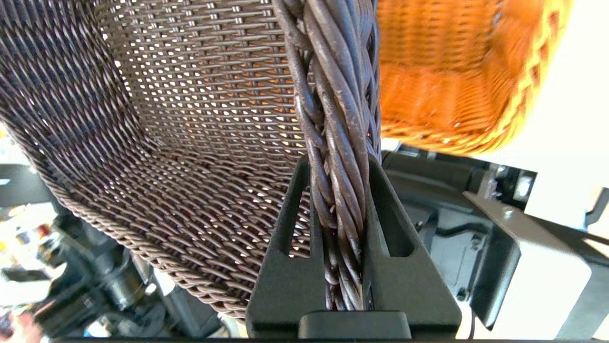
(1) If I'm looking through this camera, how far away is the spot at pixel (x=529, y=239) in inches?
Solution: roughly 11.4 inches
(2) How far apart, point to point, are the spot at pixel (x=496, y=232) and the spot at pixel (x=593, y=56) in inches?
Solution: roughly 6.7 inches
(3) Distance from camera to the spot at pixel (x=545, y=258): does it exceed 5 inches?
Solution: yes
